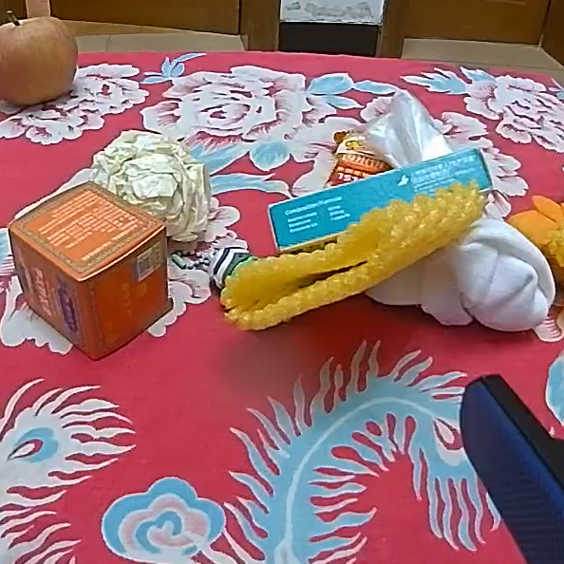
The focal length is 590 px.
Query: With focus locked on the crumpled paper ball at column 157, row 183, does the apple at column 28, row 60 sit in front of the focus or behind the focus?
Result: behind the focus
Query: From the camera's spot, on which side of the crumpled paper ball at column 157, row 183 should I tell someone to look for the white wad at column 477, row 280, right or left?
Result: right
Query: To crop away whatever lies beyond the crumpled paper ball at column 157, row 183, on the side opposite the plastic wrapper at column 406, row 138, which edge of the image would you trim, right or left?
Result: left
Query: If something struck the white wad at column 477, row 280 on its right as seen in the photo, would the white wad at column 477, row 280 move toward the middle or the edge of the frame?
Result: the middle
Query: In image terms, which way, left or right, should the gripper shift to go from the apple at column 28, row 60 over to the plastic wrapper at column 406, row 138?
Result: right
